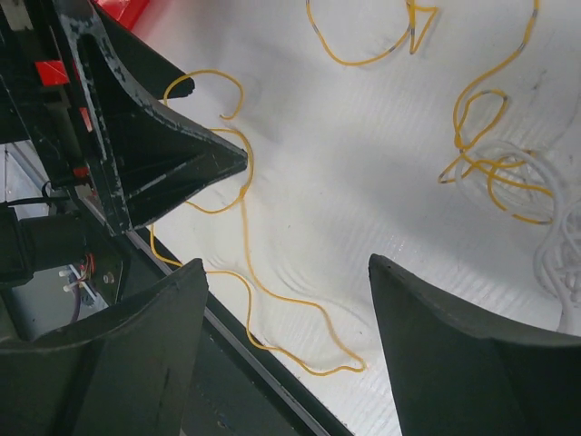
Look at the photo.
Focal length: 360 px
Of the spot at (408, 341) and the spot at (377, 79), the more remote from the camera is the spot at (377, 79).
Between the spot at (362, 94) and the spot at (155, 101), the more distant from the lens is the spot at (362, 94).
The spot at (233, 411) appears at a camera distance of 310 millimeters.
